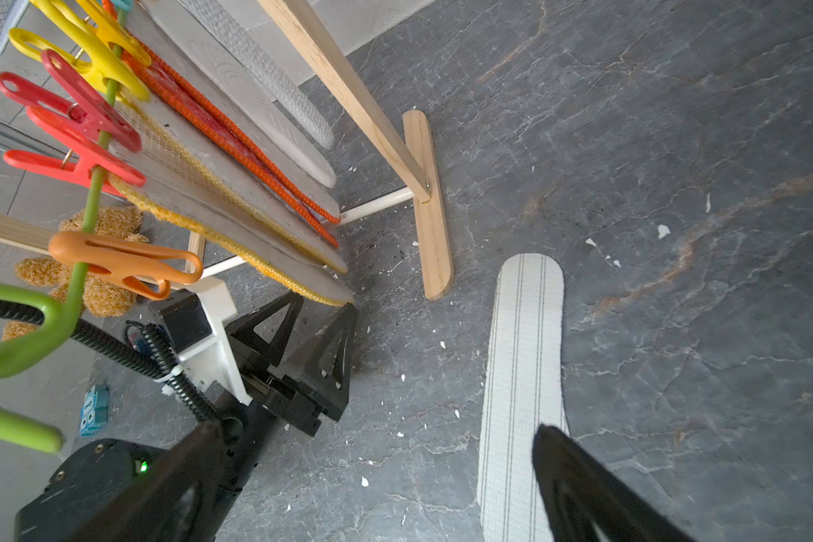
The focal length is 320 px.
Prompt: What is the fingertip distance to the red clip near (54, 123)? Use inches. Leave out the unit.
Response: 7.5

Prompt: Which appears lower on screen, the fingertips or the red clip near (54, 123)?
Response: the fingertips

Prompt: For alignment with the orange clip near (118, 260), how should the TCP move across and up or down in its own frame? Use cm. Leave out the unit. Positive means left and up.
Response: [12.3, 2.0]

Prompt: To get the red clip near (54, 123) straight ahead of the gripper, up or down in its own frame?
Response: up

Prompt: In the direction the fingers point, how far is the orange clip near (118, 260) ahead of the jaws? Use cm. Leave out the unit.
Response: 6.7

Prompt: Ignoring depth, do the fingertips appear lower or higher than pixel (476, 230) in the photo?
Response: lower

